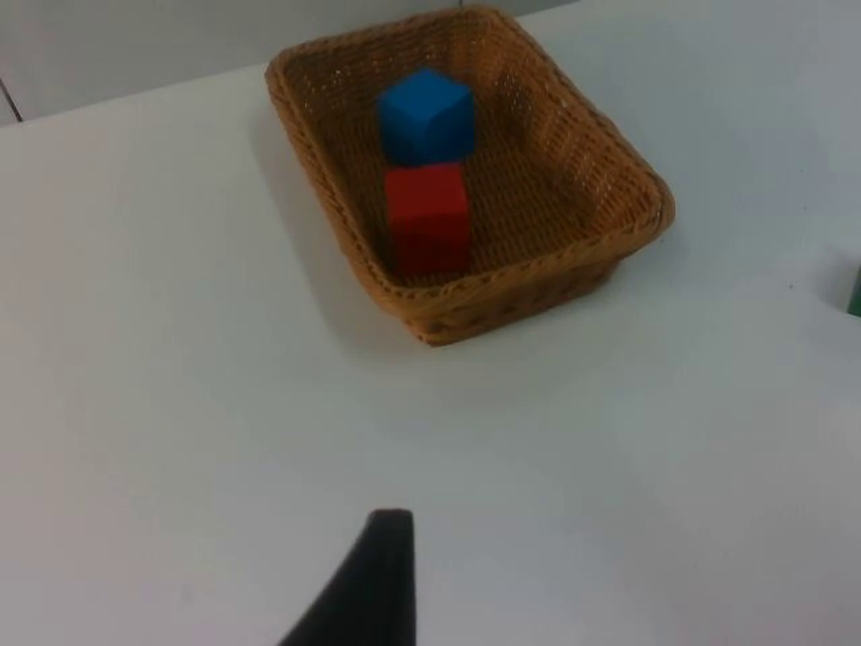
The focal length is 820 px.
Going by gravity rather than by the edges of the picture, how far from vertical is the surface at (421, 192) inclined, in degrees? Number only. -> 89
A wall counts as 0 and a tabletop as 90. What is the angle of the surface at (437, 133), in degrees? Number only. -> 0
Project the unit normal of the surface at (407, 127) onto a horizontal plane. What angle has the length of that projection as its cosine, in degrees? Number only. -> 2
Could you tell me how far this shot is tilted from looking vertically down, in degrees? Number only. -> 41
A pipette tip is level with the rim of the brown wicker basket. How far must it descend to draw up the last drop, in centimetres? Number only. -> 5.5
